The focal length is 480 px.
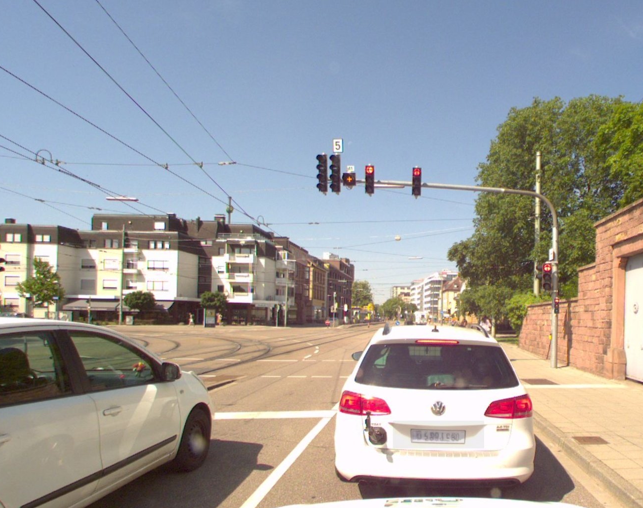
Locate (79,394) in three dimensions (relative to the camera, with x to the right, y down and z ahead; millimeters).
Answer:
(-1586, 954, 3561)

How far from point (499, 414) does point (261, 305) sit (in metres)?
70.4

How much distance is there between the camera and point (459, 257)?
26.7 meters

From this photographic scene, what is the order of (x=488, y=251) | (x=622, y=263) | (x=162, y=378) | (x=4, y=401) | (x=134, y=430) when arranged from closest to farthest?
1. (x=4, y=401)
2. (x=134, y=430)
3. (x=162, y=378)
4. (x=622, y=263)
5. (x=488, y=251)

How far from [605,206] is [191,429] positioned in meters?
22.6

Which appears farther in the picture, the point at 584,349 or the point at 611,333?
the point at 584,349

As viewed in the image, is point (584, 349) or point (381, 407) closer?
point (381, 407)

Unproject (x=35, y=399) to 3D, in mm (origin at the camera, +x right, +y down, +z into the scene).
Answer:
(-1678, 889, 3232)

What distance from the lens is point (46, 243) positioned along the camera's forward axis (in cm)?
7082

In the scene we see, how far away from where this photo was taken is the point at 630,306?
9932 millimetres

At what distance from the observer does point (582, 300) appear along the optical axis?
40.9 ft

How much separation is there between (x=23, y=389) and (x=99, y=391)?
1.45 ft

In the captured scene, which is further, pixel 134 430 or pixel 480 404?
pixel 134 430

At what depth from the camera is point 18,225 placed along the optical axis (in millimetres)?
71242

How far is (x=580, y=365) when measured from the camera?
12408mm

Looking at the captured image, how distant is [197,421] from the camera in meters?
5.15

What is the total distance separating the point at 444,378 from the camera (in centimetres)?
364

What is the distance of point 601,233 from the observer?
37.3 feet

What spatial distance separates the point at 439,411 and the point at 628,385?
8.12 m

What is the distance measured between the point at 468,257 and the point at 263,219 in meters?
10.8

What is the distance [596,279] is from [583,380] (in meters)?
2.94

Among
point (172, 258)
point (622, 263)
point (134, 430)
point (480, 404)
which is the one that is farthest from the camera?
point (172, 258)

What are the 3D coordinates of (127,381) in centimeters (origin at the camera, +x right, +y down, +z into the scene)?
(-150, 102, 415)
